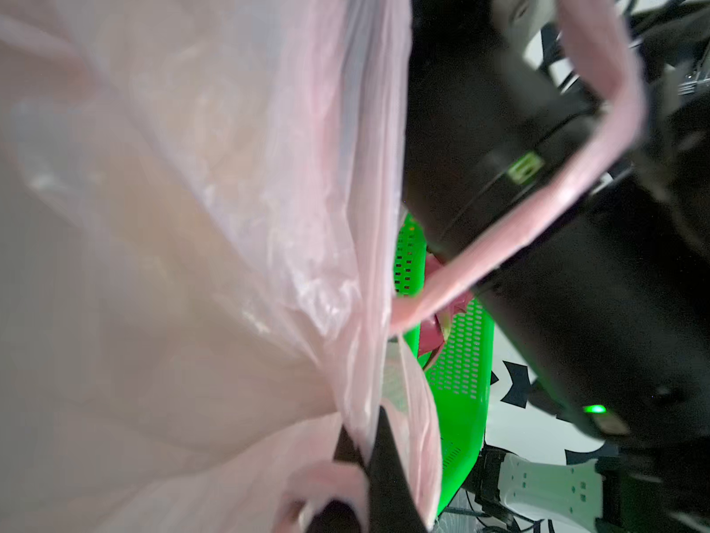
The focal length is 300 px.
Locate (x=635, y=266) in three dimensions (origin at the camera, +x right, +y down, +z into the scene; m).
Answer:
(0.062, 0.000, 0.063)

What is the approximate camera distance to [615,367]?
0.07 meters

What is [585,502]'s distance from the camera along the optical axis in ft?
1.04

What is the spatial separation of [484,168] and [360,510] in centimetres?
7.4

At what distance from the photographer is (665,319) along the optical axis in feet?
0.21

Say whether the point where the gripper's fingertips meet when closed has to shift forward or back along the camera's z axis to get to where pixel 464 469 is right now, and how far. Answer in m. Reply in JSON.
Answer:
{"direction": "forward", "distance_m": 0.268}

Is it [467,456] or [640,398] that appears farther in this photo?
[467,456]

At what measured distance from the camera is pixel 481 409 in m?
0.43

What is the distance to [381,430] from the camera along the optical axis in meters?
0.08

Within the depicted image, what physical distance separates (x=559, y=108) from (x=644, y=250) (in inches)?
1.35

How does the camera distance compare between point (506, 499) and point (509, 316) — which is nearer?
point (509, 316)

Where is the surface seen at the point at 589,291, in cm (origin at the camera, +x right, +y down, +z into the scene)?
(5.4, 0.5, 6.7)

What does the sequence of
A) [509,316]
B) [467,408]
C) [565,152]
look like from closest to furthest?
1. [565,152]
2. [509,316]
3. [467,408]

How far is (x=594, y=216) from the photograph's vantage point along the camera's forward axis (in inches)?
2.50

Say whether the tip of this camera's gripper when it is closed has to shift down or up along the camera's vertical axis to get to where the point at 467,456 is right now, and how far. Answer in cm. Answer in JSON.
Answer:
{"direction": "down", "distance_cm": 17.8}

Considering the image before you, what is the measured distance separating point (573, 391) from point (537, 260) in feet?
0.12

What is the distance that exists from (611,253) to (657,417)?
3.9cm

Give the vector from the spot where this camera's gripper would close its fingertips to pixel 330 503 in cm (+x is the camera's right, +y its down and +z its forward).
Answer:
(-0.7, -0.3, -3.5)

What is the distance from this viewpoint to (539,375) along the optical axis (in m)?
0.09

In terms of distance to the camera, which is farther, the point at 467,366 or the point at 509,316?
the point at 467,366

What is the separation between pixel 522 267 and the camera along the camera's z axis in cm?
7.3

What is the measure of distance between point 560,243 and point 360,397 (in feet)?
0.22

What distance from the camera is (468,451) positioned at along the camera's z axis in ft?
1.28

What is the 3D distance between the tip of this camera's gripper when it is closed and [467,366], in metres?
0.40

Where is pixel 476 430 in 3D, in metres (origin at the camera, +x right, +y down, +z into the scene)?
(0.170, 0.211, 0.418)

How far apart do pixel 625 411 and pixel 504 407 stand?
836 mm

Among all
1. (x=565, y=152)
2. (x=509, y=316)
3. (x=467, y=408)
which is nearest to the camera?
(x=565, y=152)
